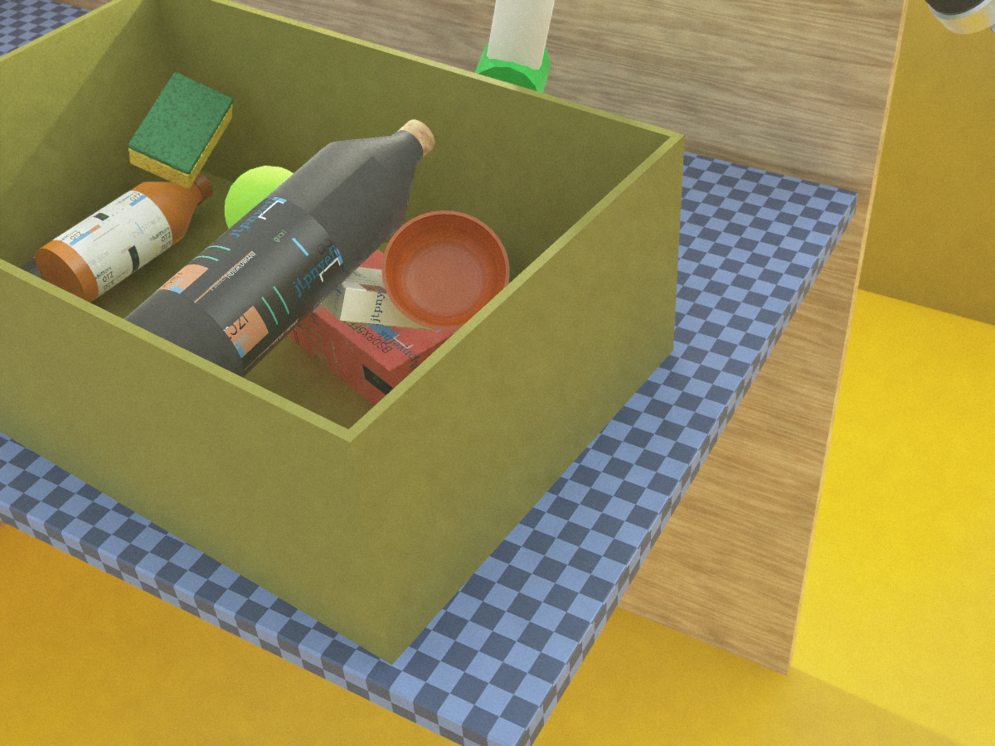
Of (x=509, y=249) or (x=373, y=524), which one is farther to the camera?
(x=509, y=249)

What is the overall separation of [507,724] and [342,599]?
0.141 metres

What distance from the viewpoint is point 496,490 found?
89.8 centimetres

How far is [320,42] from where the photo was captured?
112.5cm

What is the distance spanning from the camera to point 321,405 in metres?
1.061

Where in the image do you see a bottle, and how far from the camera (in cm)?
(120,237), 111.6 cm

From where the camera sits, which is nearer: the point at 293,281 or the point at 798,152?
the point at 293,281

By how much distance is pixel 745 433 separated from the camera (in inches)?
62.01

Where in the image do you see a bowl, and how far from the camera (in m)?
(444, 268), 0.980 m

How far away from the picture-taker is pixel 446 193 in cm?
114.3

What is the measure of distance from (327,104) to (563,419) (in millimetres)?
422

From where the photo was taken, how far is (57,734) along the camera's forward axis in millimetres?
1832

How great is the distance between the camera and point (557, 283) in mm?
861

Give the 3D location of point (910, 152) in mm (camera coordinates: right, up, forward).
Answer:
(769, 410, 2278)

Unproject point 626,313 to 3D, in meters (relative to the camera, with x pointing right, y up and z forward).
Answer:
(0.103, 0.047, 0.980)

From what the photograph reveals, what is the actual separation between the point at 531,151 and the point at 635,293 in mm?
164

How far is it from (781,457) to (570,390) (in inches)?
27.68

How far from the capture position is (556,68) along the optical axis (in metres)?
1.377

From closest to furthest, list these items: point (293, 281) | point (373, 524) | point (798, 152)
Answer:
point (373, 524) < point (293, 281) < point (798, 152)
